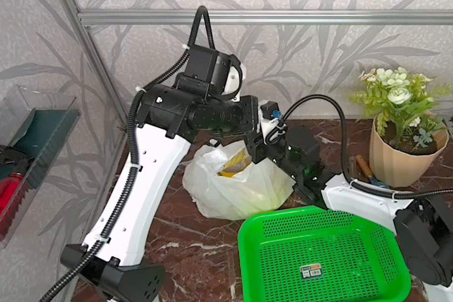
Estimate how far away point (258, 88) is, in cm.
116.8
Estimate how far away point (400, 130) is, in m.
0.953
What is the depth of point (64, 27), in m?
0.933
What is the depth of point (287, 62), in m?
1.106
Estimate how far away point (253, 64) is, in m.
1.105
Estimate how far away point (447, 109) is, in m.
1.246
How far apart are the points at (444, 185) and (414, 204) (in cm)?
57.0
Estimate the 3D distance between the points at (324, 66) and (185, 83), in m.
0.680
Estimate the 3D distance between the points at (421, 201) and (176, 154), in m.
0.394
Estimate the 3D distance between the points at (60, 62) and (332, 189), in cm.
78.2
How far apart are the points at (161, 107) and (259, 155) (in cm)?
35.1
